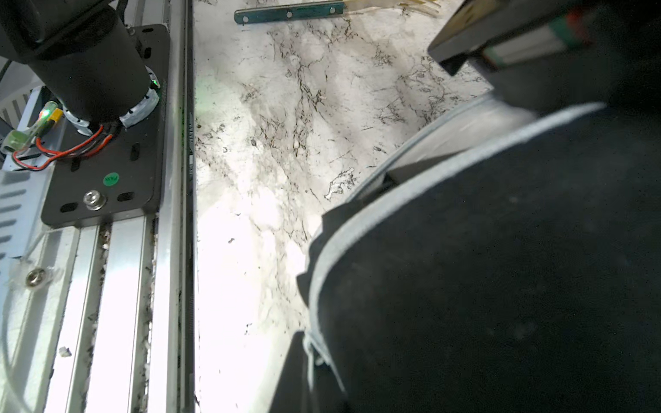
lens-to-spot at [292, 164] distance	0.223 metres
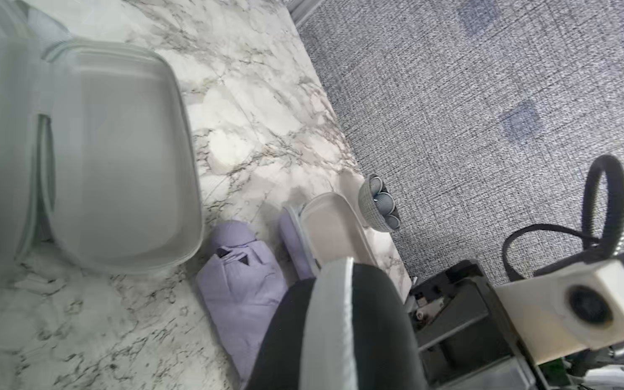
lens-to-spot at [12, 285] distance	0.159 metres
